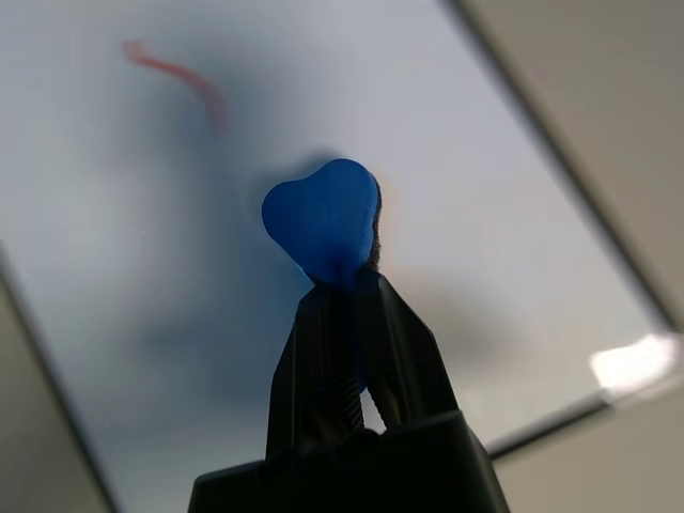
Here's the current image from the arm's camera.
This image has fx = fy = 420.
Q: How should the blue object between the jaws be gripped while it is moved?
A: Firmly, without crushing it.
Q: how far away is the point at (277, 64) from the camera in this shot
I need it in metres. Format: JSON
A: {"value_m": 0.172}
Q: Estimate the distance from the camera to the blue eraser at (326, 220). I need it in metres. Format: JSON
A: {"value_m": 0.136}
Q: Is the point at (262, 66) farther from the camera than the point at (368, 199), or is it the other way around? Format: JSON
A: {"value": "point at (262, 66)"}
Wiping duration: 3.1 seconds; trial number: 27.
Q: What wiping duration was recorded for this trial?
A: 3.1 seconds
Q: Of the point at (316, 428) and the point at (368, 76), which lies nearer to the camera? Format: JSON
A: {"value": "point at (316, 428)"}
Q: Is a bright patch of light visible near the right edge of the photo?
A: Yes, a bright patch of light is visible near the right edge.
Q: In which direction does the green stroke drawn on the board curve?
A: The stroke on the board is red rather than green, and it curves downward to the right.
